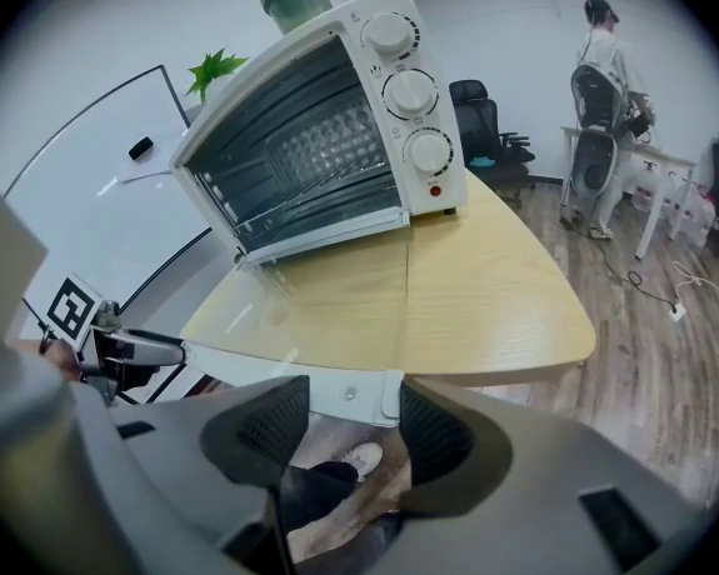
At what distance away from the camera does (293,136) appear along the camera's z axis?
37.2cm

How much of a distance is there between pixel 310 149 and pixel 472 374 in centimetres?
52.6

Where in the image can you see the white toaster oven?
[380,108]

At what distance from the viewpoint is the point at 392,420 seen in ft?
0.31

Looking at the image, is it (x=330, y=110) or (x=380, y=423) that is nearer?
(x=380, y=423)

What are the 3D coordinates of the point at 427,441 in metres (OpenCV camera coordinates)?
(0.030, 0.068, 0.067)

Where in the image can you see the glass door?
[324,299]

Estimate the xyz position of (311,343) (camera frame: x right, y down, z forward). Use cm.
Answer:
(-4.4, 5.2, 17.0)

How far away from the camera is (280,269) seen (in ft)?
1.03

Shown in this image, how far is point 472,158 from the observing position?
140.2 cm

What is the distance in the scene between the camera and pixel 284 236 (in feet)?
1.03

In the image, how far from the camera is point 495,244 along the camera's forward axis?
17.1 cm

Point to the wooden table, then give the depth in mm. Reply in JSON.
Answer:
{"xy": [510, 306], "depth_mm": 121}

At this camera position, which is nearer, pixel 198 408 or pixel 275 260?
pixel 198 408

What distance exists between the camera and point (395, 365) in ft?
0.42

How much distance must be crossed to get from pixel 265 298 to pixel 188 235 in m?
0.81

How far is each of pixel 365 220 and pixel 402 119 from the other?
0.432ft

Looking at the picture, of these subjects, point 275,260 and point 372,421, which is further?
point 275,260

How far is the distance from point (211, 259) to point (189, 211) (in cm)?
39.1

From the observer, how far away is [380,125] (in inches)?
6.35
